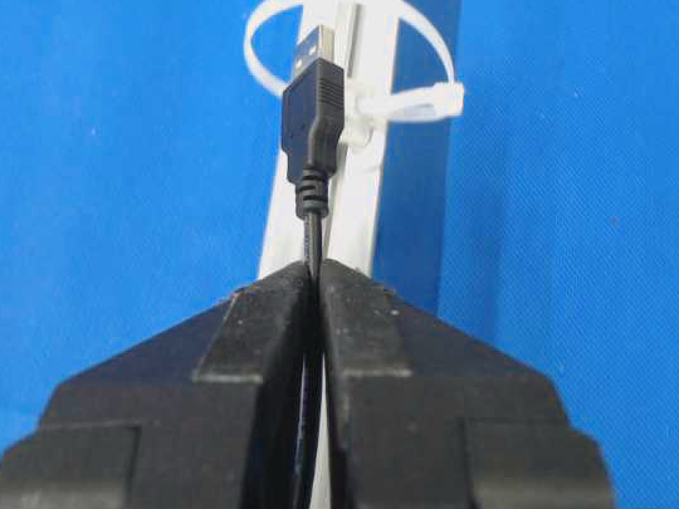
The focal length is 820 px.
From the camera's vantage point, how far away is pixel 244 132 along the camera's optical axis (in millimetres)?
259

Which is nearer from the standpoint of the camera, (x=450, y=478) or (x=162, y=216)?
(x=450, y=478)

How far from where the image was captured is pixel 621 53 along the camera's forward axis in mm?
282

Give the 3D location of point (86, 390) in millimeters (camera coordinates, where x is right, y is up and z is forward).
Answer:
(-27, -14, 85)

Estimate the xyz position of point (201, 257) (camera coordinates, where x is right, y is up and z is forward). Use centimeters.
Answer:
(-4.1, -0.1, 24.2)

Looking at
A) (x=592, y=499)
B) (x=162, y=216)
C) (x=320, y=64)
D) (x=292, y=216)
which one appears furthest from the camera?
(x=162, y=216)

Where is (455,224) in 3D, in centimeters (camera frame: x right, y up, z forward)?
(3.6, 0.9, 25.3)

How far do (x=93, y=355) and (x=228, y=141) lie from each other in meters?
0.078

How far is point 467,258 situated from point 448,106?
0.171ft

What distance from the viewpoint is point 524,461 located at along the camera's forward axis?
2.90 inches

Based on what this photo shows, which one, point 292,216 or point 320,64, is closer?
point 320,64

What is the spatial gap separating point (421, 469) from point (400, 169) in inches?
7.54

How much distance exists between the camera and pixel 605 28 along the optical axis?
0.285 metres

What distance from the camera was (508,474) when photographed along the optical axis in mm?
72

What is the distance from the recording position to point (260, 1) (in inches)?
11.00

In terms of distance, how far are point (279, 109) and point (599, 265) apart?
11.1cm

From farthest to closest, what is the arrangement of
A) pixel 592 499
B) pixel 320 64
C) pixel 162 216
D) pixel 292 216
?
1. pixel 162 216
2. pixel 292 216
3. pixel 320 64
4. pixel 592 499

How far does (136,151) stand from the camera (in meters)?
0.254

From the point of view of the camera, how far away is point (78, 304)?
23.3 centimetres

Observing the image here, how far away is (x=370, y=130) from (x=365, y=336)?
0.127 metres

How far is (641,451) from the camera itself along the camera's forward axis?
9.10 inches

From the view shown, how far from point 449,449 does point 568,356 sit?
0.173 metres

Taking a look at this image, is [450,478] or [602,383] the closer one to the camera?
[450,478]
